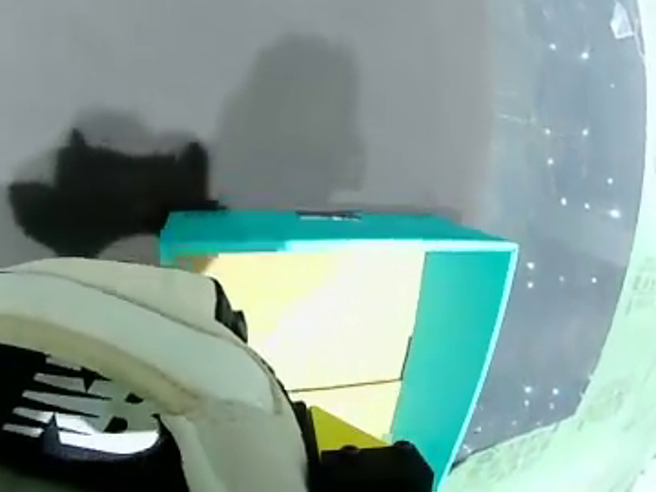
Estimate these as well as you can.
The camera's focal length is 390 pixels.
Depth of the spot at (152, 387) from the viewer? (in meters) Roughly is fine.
around 0.07 meters
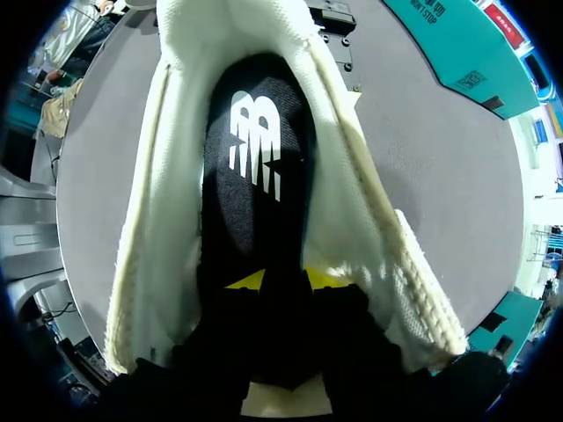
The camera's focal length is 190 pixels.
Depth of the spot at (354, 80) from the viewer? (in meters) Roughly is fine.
around 0.09 meters
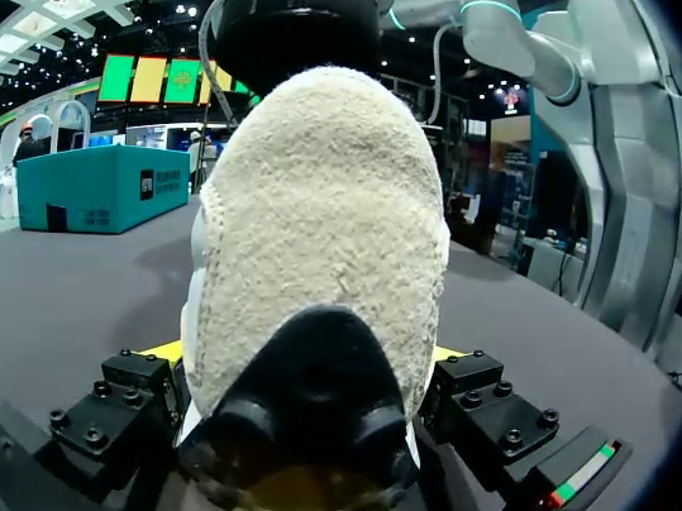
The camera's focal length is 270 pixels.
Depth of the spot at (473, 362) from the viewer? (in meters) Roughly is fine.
around 0.08 meters
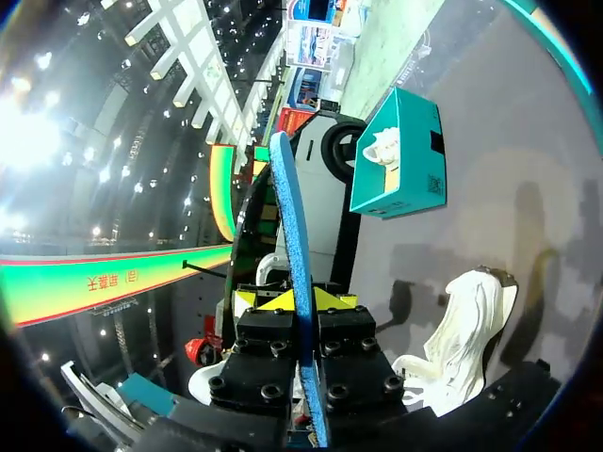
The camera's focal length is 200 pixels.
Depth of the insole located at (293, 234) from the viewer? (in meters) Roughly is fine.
around 0.09 meters
